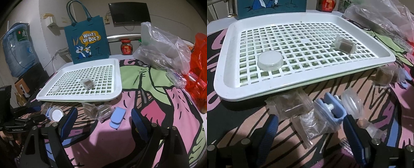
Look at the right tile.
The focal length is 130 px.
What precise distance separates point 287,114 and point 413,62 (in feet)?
1.29

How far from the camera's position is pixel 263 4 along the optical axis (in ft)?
1.18

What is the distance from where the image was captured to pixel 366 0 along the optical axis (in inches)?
15.10

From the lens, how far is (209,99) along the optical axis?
0.14m

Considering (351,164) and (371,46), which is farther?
(371,46)

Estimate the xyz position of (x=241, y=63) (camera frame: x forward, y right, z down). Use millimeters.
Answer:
(181, -111, -33)

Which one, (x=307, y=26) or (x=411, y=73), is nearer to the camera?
(x=411, y=73)

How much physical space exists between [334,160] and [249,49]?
223mm

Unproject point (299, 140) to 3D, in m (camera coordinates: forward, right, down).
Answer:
(0.126, -0.012, 0.060)

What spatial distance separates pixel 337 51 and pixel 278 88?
156 millimetres

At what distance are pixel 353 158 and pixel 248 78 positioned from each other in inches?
6.51

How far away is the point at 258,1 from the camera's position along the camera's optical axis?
346 millimetres

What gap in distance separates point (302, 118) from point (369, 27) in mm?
447

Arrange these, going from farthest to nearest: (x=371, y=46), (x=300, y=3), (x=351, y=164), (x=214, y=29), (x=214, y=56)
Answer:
(x=300, y=3)
(x=214, y=29)
(x=371, y=46)
(x=214, y=56)
(x=351, y=164)

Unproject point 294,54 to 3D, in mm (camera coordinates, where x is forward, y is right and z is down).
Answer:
(211, -27, -49)

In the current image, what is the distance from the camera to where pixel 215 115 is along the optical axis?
0.12 metres

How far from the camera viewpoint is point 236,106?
0.464 ft

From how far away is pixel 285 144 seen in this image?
120mm

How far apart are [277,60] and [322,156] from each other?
0.454 feet

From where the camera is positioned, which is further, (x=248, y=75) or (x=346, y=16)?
(x=346, y=16)

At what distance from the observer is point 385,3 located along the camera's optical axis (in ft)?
1.06

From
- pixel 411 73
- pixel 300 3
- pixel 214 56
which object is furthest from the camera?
pixel 300 3

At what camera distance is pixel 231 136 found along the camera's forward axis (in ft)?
0.37
